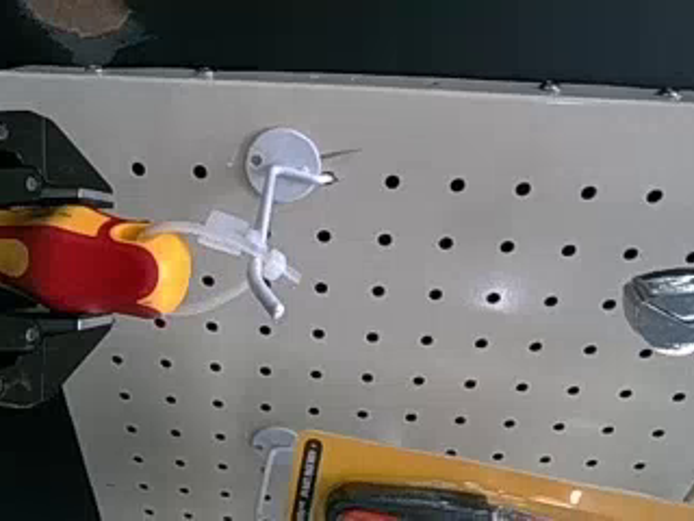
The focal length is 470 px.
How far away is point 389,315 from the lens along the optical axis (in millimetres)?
248

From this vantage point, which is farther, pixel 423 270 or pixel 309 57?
pixel 423 270

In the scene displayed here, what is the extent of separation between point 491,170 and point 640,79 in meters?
0.079

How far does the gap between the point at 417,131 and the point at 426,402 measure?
15.8 centimetres

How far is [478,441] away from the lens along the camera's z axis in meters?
0.294

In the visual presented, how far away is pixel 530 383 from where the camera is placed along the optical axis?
10.70 inches

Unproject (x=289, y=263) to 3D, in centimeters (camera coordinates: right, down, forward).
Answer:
(-2.9, 0.2, 23.2)

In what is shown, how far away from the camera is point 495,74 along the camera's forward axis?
21.7 centimetres

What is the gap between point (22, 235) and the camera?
4.76 inches

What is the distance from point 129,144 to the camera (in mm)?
202

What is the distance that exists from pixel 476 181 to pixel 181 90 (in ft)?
0.440

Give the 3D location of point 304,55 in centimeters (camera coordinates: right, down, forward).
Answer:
(-2.0, -9.4, 21.2)

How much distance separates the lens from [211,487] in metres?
0.316

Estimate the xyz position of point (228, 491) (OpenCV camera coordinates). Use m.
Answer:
(-0.082, 0.160, 0.317)

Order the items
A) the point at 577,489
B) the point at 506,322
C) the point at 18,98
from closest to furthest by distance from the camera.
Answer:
the point at 18,98, the point at 577,489, the point at 506,322

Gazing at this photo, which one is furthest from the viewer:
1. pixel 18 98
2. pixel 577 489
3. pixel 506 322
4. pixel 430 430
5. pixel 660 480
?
pixel 660 480

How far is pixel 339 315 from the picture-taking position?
0.813 feet

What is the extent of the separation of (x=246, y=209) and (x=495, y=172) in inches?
4.47

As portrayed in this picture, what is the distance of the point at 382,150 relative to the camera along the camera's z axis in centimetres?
20.7

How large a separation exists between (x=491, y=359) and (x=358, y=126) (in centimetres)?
14.6

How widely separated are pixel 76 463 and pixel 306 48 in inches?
12.64

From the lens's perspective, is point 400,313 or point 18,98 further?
point 400,313

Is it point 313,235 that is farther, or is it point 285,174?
point 313,235
